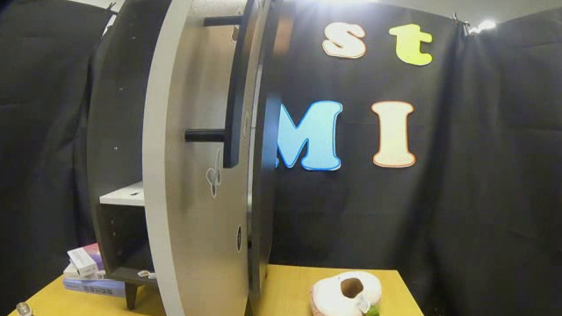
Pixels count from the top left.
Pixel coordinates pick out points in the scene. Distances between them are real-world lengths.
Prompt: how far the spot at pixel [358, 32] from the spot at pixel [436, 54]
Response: About 32.2cm.

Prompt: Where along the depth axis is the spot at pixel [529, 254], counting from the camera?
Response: About 45.6cm.

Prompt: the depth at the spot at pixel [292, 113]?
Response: About 98.2cm.

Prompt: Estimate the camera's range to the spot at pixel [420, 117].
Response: About 92.3cm.

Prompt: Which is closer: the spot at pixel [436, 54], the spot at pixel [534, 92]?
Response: The spot at pixel [534, 92].

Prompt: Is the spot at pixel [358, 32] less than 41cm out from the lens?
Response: No.

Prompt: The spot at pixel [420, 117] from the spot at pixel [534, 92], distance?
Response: About 43.7cm.

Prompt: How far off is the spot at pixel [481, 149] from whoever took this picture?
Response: About 72.2cm.

